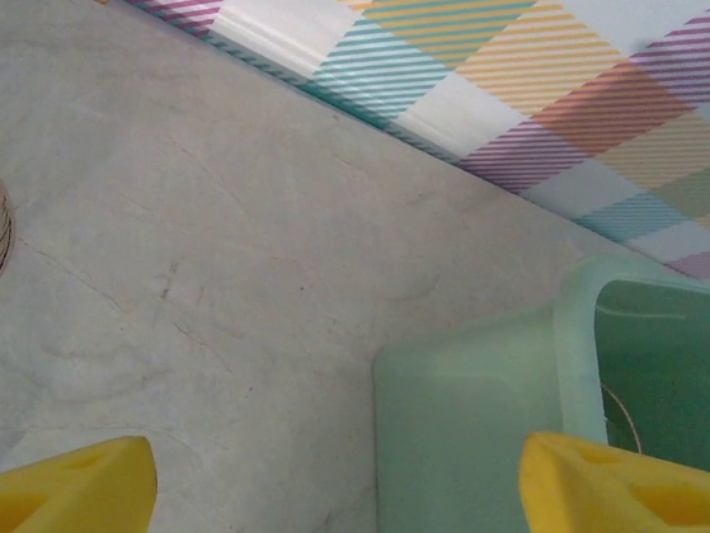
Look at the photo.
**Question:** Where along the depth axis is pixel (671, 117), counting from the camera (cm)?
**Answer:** 42.1 centimeters

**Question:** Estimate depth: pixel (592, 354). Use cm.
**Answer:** 21.7 centimeters

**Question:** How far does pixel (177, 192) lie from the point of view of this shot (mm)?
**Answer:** 334 millimeters

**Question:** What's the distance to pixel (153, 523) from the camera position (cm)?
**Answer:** 27.8 centimeters

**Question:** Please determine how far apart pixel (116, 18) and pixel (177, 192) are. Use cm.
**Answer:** 13.2 centimeters

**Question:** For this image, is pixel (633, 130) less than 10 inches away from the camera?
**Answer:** No

